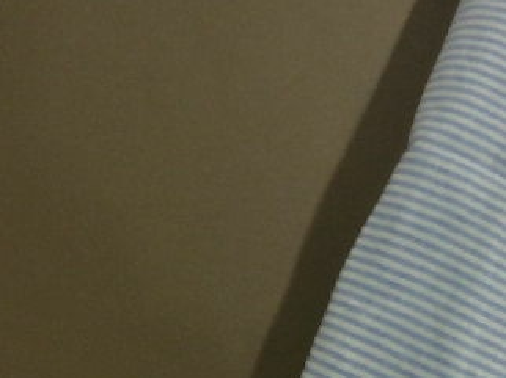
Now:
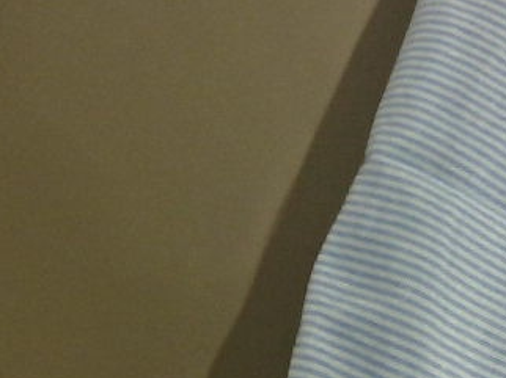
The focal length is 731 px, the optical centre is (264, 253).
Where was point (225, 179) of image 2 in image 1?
[255, 198]
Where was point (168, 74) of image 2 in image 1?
[190, 83]
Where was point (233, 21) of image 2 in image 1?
[260, 21]
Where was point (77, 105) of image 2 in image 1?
[89, 121]
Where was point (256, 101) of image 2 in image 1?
[289, 109]
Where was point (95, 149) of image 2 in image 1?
[109, 169]
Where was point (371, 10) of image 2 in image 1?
[415, 3]
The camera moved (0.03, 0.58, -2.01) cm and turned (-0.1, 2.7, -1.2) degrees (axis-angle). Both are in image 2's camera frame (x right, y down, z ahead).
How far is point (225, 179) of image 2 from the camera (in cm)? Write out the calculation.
Same point in image 1: (255, 198)
Lens distortion: small
Corrected for the turn = (255, 198) rotated by (0.1, -2.7, 1.2) degrees = (222, 196)
Disparity in y = 196 − 179 = 17 px
Pixels from centre = 196 − 253 = -57 px
Depth = (focal length × move down − pixels from centre × move ahead) ÷ disparity = (731 × 0.58 − (-57) × (-2.01)) ÷ 17 = (423.98 − 114.57) ÷ 17 = 309.41 ÷ 17 = 18.2 cm
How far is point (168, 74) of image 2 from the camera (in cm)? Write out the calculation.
Same point in image 1: (190, 83)
Lens distortion: small
Corrected for the turn = (190, 83) rotated by (0.1, -2.7, 1.2) degrees = (159, 79)
Disparity in x = 159 − 168 = -9 px, too small to triangulate
Depth by eye ≈ 18.3 cm
